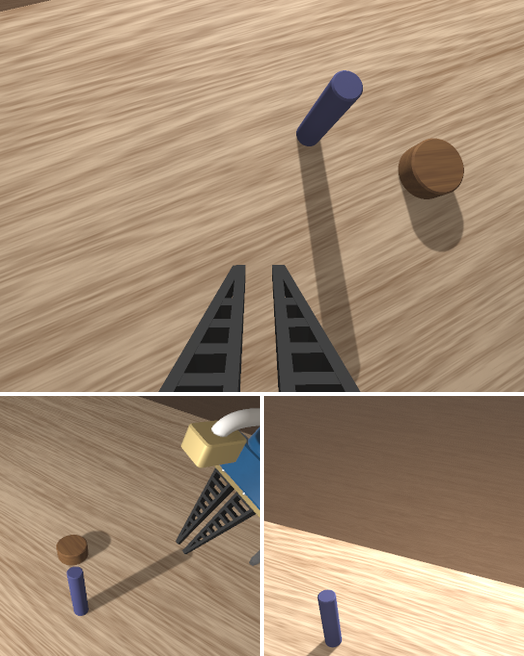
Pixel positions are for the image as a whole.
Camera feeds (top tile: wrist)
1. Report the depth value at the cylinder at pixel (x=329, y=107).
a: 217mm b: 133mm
a
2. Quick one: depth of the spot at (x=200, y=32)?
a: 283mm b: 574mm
a
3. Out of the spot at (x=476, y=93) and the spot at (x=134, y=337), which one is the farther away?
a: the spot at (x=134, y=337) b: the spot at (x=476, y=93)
b
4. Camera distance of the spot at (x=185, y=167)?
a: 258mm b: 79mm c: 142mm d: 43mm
a
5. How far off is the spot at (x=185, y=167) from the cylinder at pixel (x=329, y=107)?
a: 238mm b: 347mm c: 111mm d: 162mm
c
